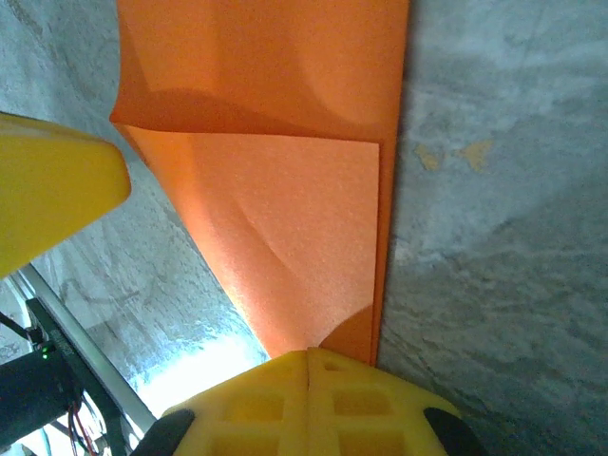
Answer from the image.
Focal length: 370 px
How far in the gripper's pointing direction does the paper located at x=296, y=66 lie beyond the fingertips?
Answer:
0.8 centimeters
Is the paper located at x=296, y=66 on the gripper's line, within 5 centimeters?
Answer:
No
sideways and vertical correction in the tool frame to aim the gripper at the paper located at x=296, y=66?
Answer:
Left: 0.3 centimeters, then up: 7.0 centimeters
